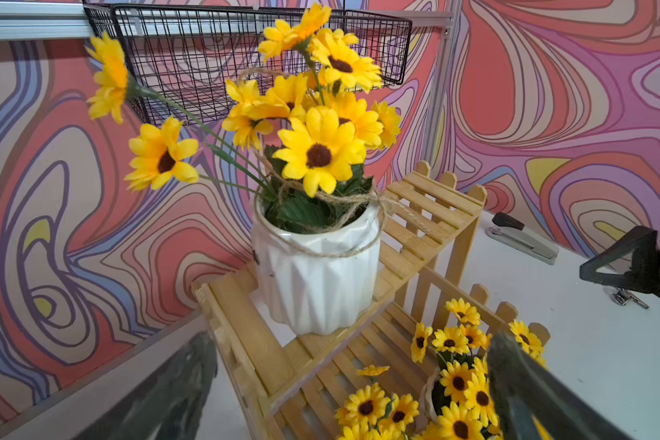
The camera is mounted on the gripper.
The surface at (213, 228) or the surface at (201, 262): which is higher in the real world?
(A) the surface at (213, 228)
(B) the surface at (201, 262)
(A) the surface at (213, 228)
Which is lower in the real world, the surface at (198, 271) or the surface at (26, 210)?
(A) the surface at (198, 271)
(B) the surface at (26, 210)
(A) the surface at (198, 271)
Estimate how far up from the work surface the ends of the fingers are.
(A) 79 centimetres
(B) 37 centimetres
(B) 37 centimetres
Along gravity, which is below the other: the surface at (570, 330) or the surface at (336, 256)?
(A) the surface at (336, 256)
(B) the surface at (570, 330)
(B) the surface at (570, 330)
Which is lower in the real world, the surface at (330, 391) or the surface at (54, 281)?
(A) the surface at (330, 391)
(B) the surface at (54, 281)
(A) the surface at (330, 391)
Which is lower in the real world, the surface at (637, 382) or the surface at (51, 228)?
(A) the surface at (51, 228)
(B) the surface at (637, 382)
(B) the surface at (637, 382)
